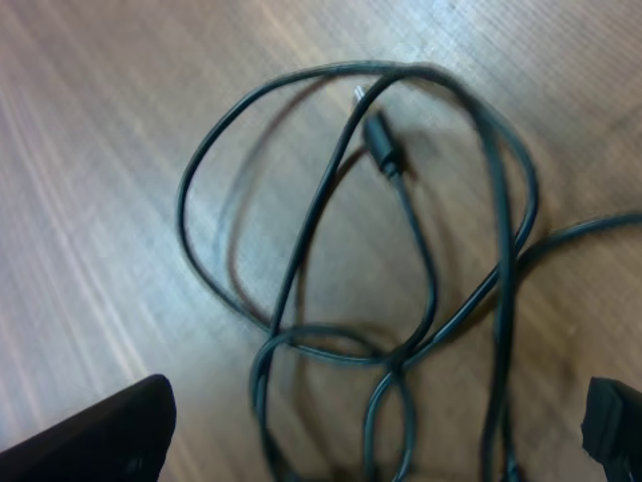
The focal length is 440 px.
- Camera distance of the small plug near x=383, y=146? A rough figure will do. Answer in a sentence.
- The range from the camera to the small plug near x=383, y=146 is 6 inches.
- up/down in my cam frame to face the small plug near x=383, y=146
Answer in a sentence.
- To line up on the small plug near x=383, y=146, the camera view shows the gripper should go up.
